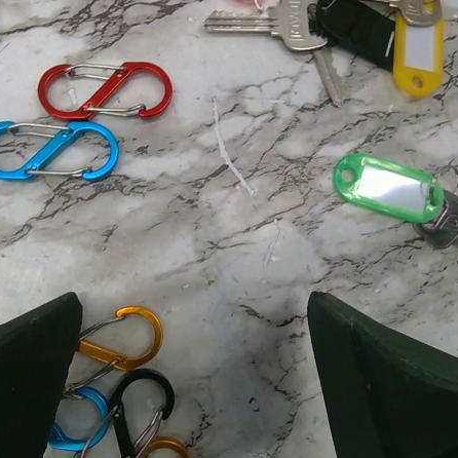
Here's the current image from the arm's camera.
Input: To set a sponge in the opposite half of the image from the red clip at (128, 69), should the robot put it in the right or left half?
Output: right
Input: If the arm must stay on the far side of the red clip from the green tag at (381, 185), which side of the red clip should it be on, left or right?
Output: left
Input: If the green tag at (381, 185) slid sideways at a constant speed, which way, left or right, would get it out of the photo sooner?
Output: right
Input: With y growing downward, would a filter keeping objects whose y is smaller than the y of the green tag at (381, 185) keep the red clip?
Output: yes
Input: Reading the picture as a north-up map, is the red clip further north than the green tag at (381, 185)?
Output: yes
